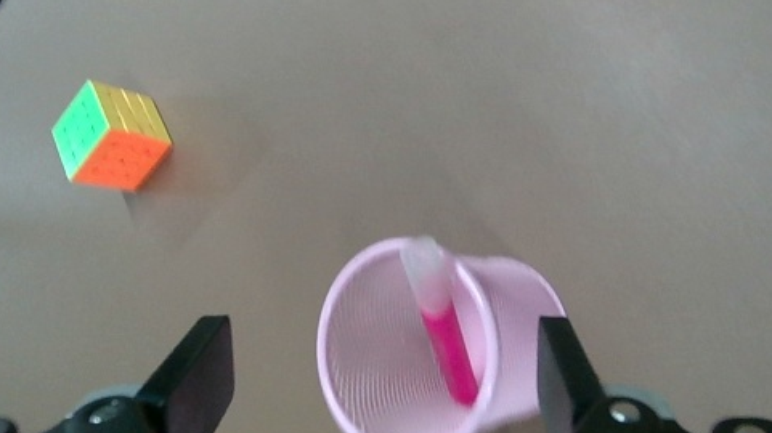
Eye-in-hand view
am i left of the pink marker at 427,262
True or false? True.
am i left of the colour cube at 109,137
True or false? False.
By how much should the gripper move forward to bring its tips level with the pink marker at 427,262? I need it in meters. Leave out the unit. 0.091
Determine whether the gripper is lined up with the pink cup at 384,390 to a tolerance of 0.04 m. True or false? False.
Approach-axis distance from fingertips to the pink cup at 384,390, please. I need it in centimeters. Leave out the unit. 13.3
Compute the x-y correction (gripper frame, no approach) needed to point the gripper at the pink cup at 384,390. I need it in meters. 0.009 left; 0.078 down
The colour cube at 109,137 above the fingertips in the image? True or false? True.
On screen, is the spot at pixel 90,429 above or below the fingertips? Below.
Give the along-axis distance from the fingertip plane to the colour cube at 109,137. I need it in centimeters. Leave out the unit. 32.1
